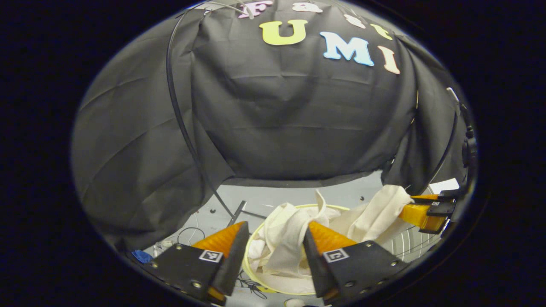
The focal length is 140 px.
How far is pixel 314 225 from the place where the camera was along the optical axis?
0.126 m

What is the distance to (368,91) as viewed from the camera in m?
0.645

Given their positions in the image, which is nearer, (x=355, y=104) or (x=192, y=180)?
(x=355, y=104)

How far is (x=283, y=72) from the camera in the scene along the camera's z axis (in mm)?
677

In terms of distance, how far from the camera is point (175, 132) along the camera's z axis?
76.2 centimetres

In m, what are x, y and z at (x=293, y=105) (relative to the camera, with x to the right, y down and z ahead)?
(0.130, -0.351, 0.800)

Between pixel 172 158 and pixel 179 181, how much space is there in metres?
0.217

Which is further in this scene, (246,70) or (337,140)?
(337,140)

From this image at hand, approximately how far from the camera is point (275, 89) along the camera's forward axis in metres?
0.759

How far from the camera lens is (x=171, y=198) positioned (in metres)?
0.786

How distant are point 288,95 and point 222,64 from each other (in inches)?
19.68

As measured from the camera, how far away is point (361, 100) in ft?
2.305

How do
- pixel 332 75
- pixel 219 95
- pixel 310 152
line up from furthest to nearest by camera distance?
pixel 310 152, pixel 219 95, pixel 332 75

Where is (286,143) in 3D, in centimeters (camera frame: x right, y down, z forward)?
(9.8, -9.4, 99.2)

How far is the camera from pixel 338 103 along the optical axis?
74.6 cm

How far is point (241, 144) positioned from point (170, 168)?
0.590m

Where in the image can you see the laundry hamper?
(251,272)

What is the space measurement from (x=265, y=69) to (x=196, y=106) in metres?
0.588
